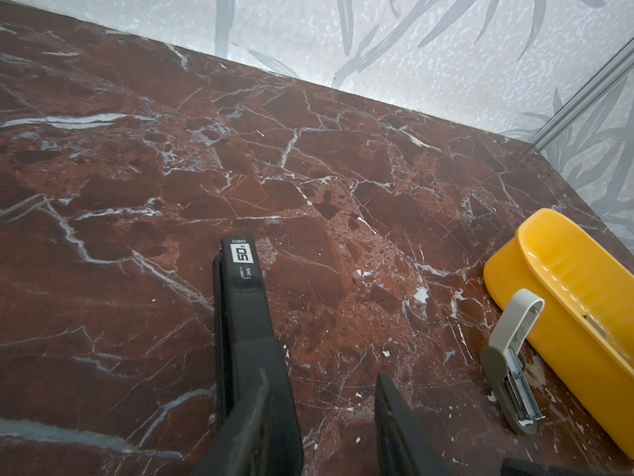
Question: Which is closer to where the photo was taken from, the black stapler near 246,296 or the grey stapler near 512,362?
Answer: the black stapler

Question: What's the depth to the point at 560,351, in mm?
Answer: 257 mm

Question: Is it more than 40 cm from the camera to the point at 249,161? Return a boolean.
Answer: false

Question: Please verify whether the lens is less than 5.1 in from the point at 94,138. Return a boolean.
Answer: false

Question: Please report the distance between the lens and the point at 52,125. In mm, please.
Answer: 243 mm

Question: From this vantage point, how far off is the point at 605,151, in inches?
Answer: 23.9 in

